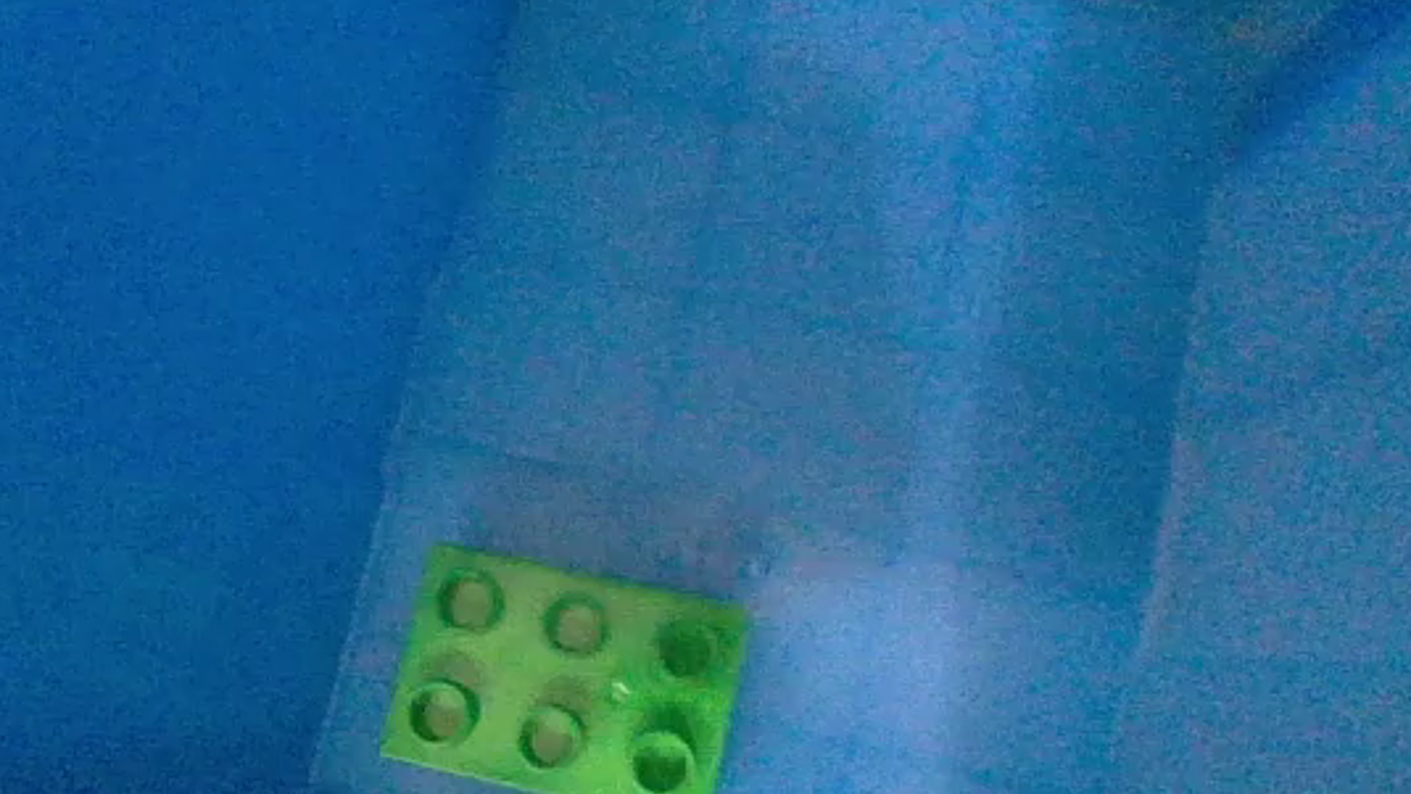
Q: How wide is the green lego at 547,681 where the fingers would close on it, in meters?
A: Maybe 0.031 meters.
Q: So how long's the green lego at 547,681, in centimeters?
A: Roughly 4.7 centimeters at its longest.
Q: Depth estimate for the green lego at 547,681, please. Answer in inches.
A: Its depth is about 5.8 inches.
